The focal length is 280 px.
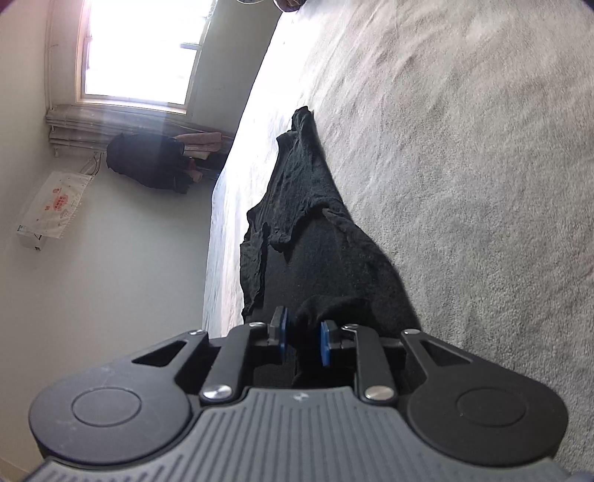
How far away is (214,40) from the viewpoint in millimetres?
1819

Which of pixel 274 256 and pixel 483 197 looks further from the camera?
pixel 274 256

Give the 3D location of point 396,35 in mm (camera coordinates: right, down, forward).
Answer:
(87, -188, 181)

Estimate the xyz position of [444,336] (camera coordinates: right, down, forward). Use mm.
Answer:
(72, 44, 117)

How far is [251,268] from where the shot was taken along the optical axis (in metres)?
0.509

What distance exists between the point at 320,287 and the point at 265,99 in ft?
2.419

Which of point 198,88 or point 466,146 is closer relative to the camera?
point 466,146

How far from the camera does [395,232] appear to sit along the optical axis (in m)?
0.168

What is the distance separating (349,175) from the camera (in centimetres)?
23.9

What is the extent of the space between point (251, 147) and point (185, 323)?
162.1cm

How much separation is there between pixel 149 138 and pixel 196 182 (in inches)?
28.75

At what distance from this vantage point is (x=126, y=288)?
74.34 inches

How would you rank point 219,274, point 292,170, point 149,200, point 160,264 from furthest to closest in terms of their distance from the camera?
point 149,200, point 160,264, point 219,274, point 292,170

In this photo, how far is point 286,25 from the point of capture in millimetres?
759

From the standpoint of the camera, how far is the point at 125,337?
1689 mm

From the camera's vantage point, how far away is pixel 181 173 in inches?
95.70

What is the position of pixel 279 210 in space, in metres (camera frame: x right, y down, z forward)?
(-0.027, -0.052, 0.397)

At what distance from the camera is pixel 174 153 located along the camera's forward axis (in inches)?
90.84

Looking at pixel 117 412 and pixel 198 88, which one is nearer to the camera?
pixel 117 412

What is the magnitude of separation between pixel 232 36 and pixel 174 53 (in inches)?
24.06

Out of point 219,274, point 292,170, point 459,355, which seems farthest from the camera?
point 219,274

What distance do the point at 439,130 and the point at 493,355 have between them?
12.6 centimetres

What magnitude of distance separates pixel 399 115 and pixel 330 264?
13.6cm
